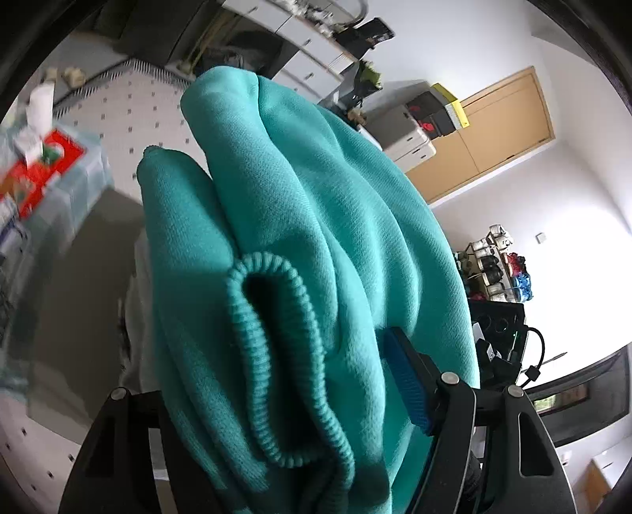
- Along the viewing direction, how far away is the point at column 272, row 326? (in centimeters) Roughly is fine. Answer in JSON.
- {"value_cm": 6}
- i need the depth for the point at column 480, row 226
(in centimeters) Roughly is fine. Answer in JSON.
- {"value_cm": 187}
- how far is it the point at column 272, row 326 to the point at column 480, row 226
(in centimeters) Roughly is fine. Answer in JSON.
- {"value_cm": 242}
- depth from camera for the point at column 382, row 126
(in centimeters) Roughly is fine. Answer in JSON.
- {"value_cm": 148}
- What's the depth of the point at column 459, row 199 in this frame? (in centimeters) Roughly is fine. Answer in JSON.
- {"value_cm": 216}
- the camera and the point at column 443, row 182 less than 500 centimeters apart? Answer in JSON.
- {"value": true}
